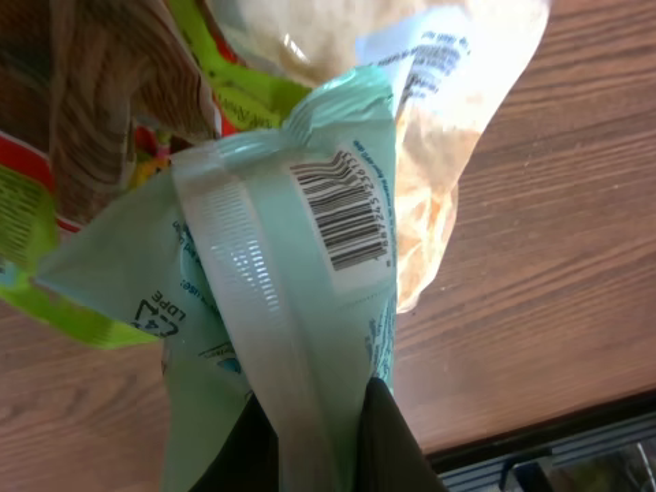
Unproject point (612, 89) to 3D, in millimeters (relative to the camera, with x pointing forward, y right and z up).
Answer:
(217, 137, 76)

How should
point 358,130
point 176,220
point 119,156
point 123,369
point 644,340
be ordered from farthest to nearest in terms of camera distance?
point 644,340, point 123,369, point 119,156, point 358,130, point 176,220

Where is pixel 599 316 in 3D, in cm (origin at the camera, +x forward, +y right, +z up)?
(33.0, 19.9, -5.2)

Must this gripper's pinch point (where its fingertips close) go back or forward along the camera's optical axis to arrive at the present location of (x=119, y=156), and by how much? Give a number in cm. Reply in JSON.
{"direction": "forward", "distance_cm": 3.6}

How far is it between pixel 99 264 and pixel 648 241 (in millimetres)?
328

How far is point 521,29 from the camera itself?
0.16m

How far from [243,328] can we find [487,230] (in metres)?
0.21

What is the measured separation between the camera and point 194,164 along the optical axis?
3.52 inches

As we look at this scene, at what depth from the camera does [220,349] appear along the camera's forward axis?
3.58 inches

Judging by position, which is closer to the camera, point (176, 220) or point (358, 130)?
point (176, 220)

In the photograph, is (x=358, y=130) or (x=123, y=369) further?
(x=123, y=369)

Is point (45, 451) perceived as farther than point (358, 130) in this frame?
Yes

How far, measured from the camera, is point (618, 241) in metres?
0.29

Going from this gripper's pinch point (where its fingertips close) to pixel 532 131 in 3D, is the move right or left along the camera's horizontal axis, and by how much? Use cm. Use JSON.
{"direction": "right", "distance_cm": 10.5}

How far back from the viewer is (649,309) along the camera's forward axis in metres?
0.34

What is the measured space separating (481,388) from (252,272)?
1.070ft

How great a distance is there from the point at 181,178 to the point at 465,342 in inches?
10.76

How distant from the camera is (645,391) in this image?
1.378 feet

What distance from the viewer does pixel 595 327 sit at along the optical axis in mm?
338

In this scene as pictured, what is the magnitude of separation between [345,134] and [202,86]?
54 mm

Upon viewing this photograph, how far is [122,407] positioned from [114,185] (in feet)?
0.66

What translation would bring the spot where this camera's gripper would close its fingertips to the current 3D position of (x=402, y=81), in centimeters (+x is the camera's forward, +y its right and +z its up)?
(5.3, 2.9, 8.9)

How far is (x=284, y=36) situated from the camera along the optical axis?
16.1 cm

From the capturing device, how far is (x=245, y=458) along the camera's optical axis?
6.2cm

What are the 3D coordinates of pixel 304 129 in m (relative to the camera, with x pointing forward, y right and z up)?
(0.103, -0.006, 0.027)

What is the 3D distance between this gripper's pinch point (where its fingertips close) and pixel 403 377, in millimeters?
245

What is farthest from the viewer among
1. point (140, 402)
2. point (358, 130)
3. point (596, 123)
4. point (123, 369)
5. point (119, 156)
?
point (140, 402)
